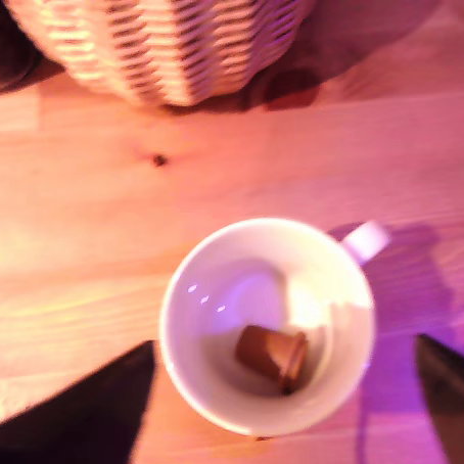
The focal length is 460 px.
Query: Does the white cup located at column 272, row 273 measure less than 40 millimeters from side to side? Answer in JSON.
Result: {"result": false}
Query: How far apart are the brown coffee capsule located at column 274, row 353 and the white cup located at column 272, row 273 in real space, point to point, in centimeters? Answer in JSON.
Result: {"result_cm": 4.4}
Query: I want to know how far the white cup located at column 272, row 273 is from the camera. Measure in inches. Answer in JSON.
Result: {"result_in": 9.9}
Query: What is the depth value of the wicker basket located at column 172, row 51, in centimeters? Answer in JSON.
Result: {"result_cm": 21.6}
